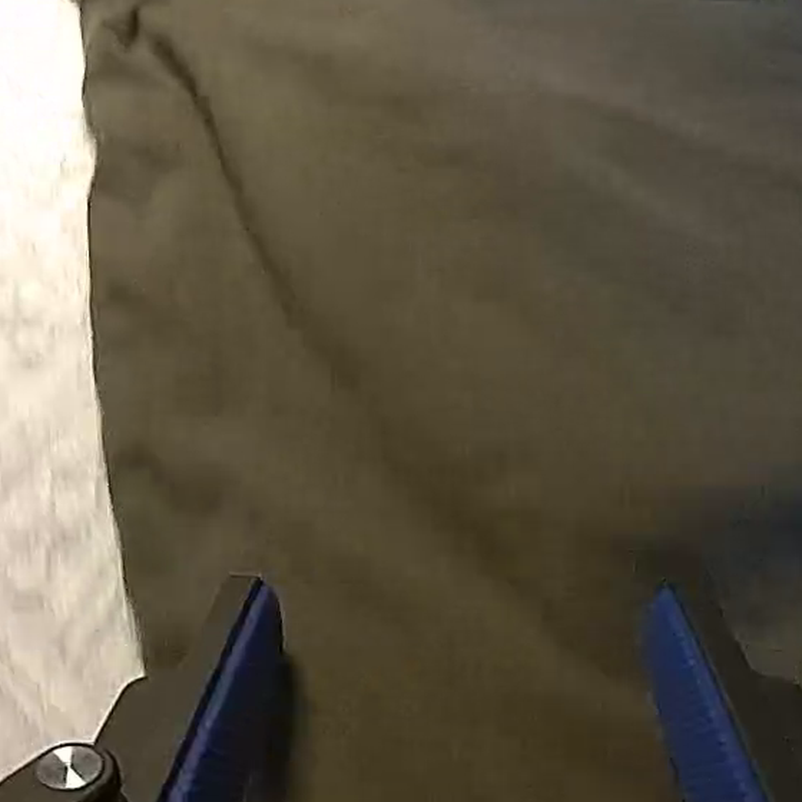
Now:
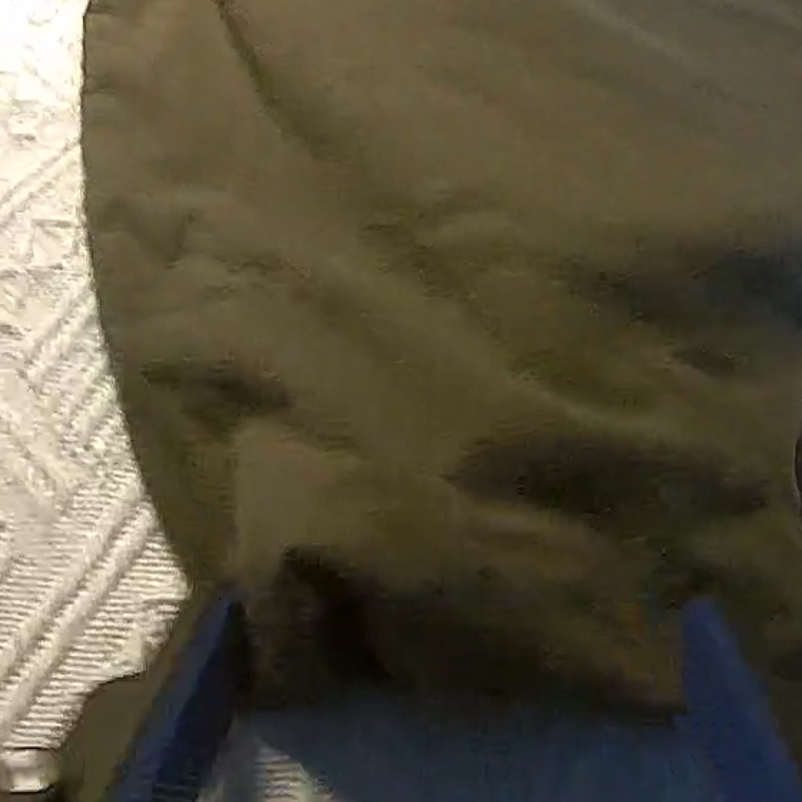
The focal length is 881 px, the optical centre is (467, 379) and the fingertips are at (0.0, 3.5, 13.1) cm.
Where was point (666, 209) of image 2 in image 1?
[697, 453]
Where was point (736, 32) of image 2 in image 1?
[767, 193]
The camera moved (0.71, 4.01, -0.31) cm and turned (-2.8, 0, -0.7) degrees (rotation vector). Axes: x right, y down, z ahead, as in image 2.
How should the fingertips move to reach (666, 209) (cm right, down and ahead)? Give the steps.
Same point in image 1: (697, 453)
Lens distortion: small
Without the rotation = (697, 453) rotated by (2.8, 0, 0.7) degrees = (696, 413)
Disparity in y = 413 - 209 = 204 px
Pixels from centre = 413 - 379 = 34 px
Depth = (focal length * move down - pixels from centre * move ahead) / disparity = (881 * 4.01 - 34 * (-0.31)) / 204 = (3532.81 - (-10.54)) / 204 = 3543.35 / 204 = 17.4 cm
Right of the camera ~ 4.1 cm
Down from the camera ~ -3.5 cm
From the fingertips = (right, down, depth) - fingertips = (4.1, -3.5, 17.4) - (0.0, 3.5, 13.1) = (4.1, -7.0, 4.3) cm
Would closing now pinch that exact spot? no
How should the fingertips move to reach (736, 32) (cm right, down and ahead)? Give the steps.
Same point in image 1: (767, 193)
Lens distortion: too large to triangulate
Depth by eye ~ 24.0 cm
Right of the camera ~ 8.0 cm
Down from the camera ~ -10.4 cm
From the fingertips = (right, down, depth) - fingertips = (8.0, -10.4, 24.0) - (0.0, 3.5, 13.1) = (8.0, -13.9, 10.9) cm
Would closing now pinch that exact spot? no
